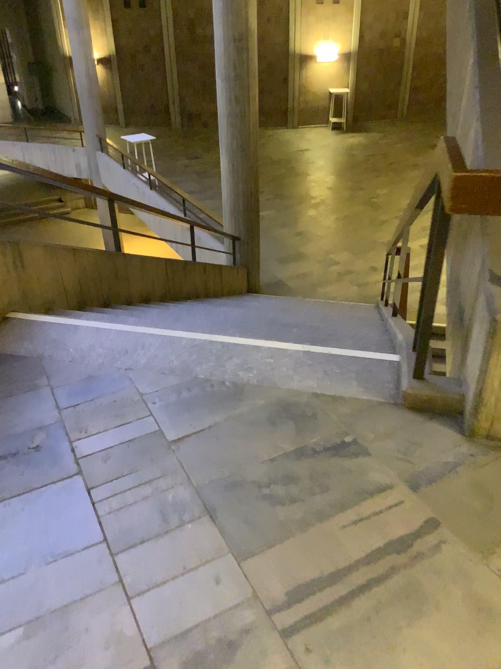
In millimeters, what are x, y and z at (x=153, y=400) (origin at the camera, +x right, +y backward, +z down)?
(-374, -2162, 284)

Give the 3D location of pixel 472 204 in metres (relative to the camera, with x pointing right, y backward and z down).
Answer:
(0.61, -1.51, -0.34)

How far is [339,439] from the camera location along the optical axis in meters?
1.96

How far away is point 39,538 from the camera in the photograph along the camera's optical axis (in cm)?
162

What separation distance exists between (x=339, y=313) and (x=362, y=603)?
255 centimetres

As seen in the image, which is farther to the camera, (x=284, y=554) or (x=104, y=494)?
(x=104, y=494)

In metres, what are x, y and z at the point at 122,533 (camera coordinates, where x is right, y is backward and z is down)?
(-0.37, -1.63, 0.61)

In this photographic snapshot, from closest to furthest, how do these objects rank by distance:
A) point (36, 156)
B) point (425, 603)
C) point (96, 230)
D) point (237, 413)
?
point (425, 603) < point (237, 413) < point (36, 156) < point (96, 230)

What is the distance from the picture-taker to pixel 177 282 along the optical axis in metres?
4.69

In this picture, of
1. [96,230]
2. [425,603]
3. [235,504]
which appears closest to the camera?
[425,603]

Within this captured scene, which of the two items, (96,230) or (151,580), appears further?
(96,230)

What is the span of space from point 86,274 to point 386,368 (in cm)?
207

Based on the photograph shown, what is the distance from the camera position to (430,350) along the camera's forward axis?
235 cm

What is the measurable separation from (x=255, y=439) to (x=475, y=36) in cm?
226

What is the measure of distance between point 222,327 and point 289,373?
0.80m

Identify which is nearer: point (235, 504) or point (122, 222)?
point (235, 504)

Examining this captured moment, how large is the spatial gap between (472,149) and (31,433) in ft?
7.10

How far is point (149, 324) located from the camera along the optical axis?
2.85m

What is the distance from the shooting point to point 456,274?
97.7 inches

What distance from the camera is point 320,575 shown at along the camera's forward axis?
1.50 meters

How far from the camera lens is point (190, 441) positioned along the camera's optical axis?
77.2 inches

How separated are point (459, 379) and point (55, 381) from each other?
1.63 meters

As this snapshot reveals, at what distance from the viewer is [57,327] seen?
2672 mm
